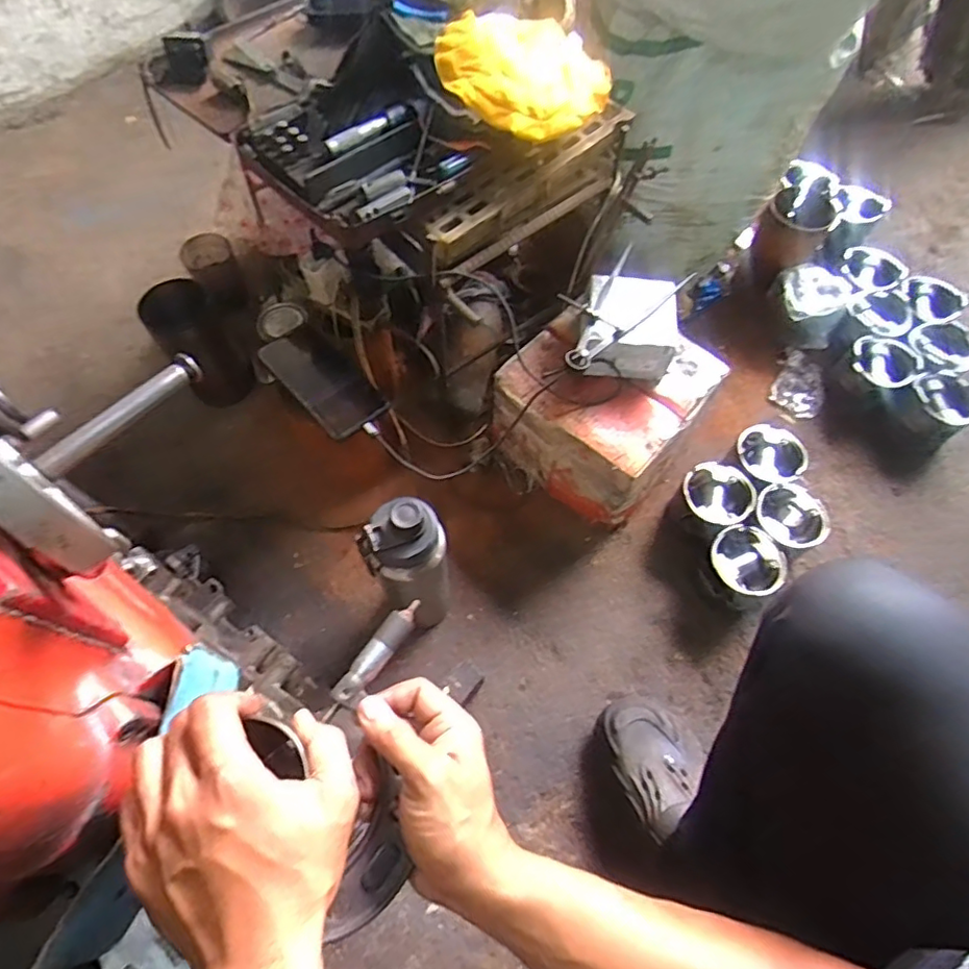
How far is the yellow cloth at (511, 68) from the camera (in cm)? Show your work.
Edges: (438, 76), (611, 76)
Real size ≈ 18.1 cm
Size in pixels = 611 − 438 = 173 px
Focal length ≈ 600 px
Distance = focal length × real size ÷ size in pixels = 600 × 18.1 ÷ 173 = 62.8 cm
